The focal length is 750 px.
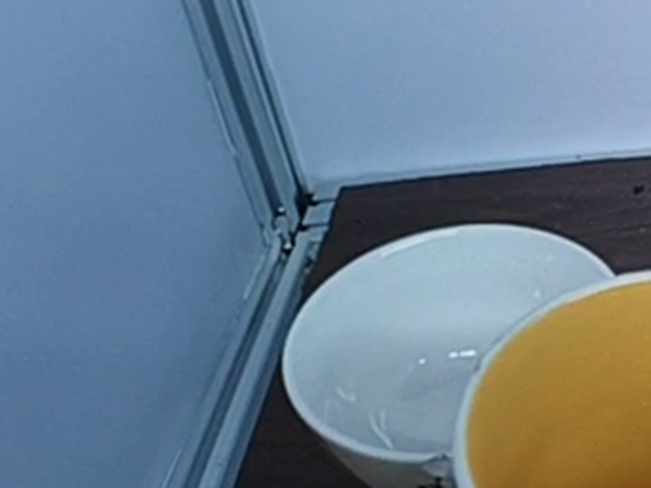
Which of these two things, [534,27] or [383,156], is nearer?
[534,27]

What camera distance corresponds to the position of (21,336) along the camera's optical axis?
10.82 inches

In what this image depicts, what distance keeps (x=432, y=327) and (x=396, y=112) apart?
0.219 m

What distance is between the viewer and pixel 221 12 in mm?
447

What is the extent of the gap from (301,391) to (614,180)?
0.830ft

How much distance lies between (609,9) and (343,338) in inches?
10.60

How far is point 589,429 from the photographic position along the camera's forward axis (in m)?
0.171

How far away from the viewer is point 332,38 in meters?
0.461

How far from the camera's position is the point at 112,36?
35.9 cm

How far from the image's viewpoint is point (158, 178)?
1.280 feet

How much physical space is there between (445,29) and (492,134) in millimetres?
77

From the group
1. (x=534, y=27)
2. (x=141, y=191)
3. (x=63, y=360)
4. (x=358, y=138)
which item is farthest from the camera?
(x=358, y=138)

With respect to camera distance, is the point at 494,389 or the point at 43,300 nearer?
the point at 494,389

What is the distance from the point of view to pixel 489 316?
29.3 cm

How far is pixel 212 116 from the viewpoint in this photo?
1.502 feet

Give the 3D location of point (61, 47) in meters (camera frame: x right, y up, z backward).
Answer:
(-0.120, 0.089, -0.318)

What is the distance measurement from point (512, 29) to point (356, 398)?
10.37 inches

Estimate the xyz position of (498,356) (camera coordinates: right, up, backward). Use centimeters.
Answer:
(3.6, -2.3, -15.1)

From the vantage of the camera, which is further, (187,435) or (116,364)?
(187,435)

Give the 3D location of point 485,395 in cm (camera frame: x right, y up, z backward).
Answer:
(3.2, -3.1, -14.6)

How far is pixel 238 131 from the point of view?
0.487 metres

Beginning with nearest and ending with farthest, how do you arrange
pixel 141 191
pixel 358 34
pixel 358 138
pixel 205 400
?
pixel 141 191
pixel 205 400
pixel 358 34
pixel 358 138

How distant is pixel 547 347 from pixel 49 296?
0.701ft
